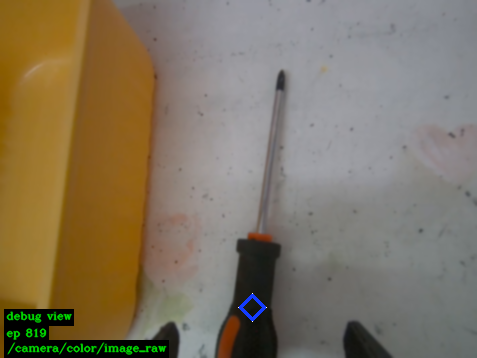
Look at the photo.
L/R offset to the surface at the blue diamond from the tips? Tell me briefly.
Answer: From here, 4 mm left.
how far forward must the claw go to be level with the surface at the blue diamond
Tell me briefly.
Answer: Around 15 mm to go.
